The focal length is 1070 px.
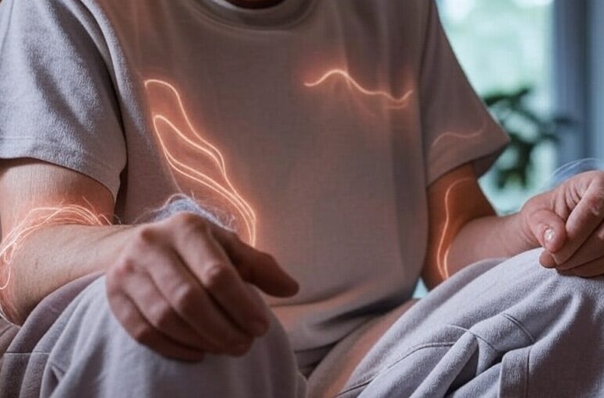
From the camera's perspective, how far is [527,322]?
2.97 ft

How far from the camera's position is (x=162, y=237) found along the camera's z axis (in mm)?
692

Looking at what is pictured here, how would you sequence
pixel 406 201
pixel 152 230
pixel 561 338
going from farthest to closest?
pixel 406 201 > pixel 561 338 > pixel 152 230

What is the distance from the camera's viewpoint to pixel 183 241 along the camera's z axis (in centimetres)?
68

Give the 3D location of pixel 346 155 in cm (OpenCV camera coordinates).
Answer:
(5, -5, 124)

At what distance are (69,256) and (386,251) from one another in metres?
0.47

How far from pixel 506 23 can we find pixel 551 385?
1.81m

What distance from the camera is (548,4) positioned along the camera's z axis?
2.57m

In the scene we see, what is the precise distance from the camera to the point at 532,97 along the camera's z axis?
8.41 ft

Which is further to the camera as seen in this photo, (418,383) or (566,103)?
(566,103)

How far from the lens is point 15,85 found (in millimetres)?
1068

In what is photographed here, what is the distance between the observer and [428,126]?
1344 mm

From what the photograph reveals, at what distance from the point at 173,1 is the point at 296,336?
39cm

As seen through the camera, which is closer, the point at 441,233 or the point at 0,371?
the point at 0,371

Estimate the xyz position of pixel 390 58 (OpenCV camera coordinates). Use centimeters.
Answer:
(11, -17, 133)

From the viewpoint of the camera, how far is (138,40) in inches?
45.1

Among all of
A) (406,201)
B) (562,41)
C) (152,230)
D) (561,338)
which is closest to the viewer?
(152,230)

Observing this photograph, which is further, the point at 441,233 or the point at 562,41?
the point at 562,41

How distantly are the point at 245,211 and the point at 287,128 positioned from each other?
0.36 feet

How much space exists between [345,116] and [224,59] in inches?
6.4

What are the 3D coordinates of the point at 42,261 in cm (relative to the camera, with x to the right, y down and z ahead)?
(-22, 5, 90)

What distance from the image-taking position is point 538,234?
1.00 meters

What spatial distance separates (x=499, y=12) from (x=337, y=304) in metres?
1.55
